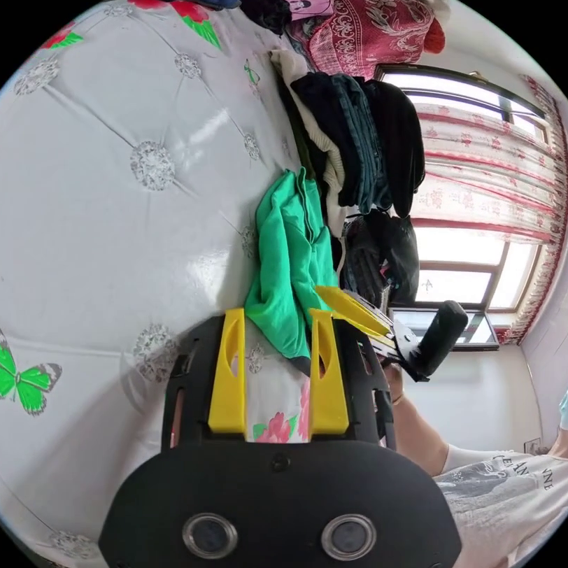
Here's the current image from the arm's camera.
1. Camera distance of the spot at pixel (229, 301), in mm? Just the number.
170
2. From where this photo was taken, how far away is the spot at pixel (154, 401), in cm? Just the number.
9.0
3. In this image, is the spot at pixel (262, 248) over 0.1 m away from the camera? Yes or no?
Yes
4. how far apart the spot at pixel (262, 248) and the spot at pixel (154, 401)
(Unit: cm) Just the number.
16.1
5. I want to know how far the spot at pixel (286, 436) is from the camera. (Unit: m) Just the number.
0.262
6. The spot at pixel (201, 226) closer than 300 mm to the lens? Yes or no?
Yes
